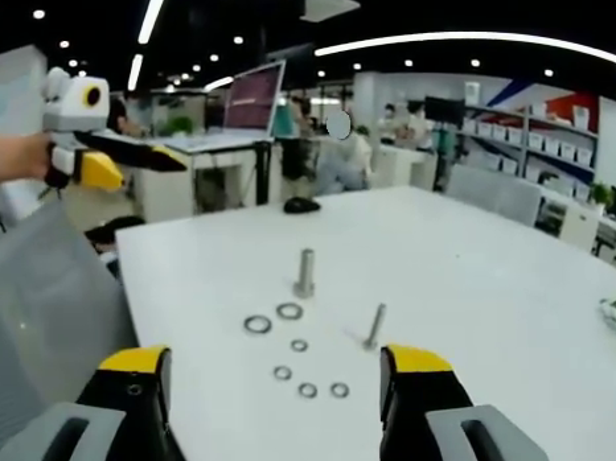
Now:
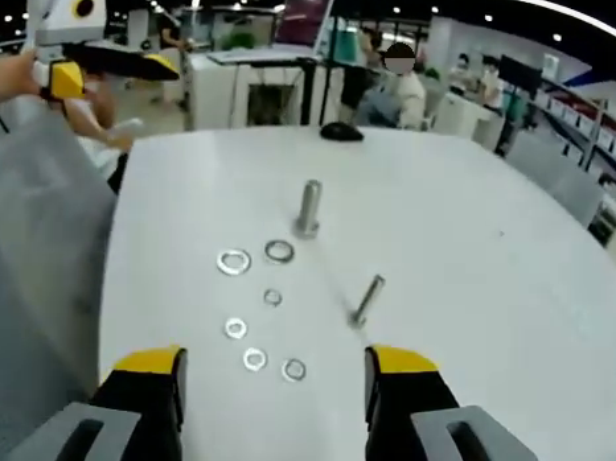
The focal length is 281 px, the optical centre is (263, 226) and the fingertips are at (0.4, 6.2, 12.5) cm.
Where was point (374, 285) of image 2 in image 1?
[379, 314]
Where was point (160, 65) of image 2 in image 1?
[168, 158]
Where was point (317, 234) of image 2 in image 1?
[315, 292]
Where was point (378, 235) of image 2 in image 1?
[364, 282]
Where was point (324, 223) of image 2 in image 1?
[318, 282]
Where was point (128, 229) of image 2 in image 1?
[148, 312]
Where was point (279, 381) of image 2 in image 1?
[329, 401]
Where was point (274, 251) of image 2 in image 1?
[286, 312]
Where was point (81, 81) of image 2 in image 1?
[117, 171]
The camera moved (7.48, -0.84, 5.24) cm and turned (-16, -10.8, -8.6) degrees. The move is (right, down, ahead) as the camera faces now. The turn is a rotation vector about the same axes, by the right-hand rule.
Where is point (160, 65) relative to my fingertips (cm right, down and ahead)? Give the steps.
In image 1: (168, 158)
Lens distortion: too large to triangulate
Depth: about 23.1 cm
Right of the camera: about -10.1 cm
Down from the camera: about -16.0 cm
From the fingertips = (right, down, depth) - fingertips = (-10.1, -16.0, 23.1) - (0.4, 6.2, 12.5) = (-10.5, -22.2, 10.6) cm
If I closed now, would that point be between the fingertips? no
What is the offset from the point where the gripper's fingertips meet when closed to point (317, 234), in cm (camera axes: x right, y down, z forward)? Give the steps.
In image 1: (315, 292)
Lens distortion: small
With the camera's turn undone = (315, 292) rotated by (16, 10.8, 8.6) degrees = (365, 225)
Disparity in x = 365 - 317 = 48 px
Pixels from centre = 365 - 263 = 102 px
Depth = (focal length * move right - pixels from centre * move ahead) / disparity = (281 * 7.48 - 102 * 5.24) / 48 = (2101.88 - 534.48) / 48 = 1567.4 / 48 = 32.7 cm
Right of the camera: about 6.5 cm
Down from the camera: about 0.9 cm
From the fingertips = (right, down, depth) - fingertips = (6.5, 0.9, 32.7) - (0.4, 6.2, 12.5) = (6.1, -5.3, 20.2) cm
If I closed now, would that point be between the fingertips? no
